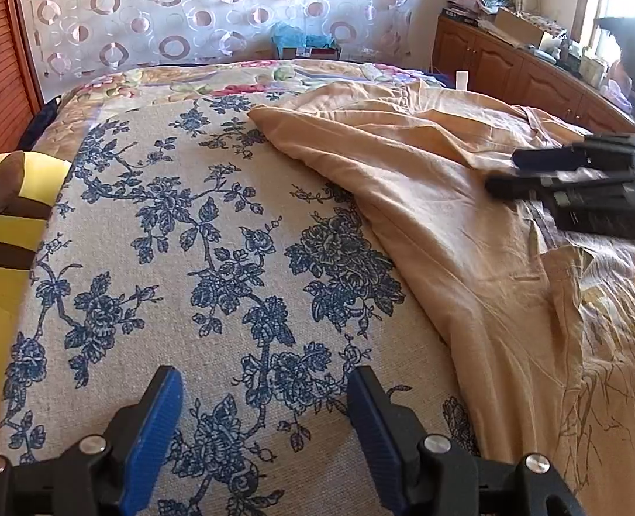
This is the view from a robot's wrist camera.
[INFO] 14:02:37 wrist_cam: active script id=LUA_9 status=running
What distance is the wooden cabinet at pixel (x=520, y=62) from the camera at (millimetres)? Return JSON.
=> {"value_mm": 1379}
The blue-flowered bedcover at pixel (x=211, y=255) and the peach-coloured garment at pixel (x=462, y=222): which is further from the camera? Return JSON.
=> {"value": "peach-coloured garment"}
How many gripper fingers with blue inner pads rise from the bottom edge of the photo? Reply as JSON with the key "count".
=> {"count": 2}
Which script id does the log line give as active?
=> The active script id is LUA_9.
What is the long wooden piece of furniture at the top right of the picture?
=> A wooden cabinet
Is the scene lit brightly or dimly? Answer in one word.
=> Brightly
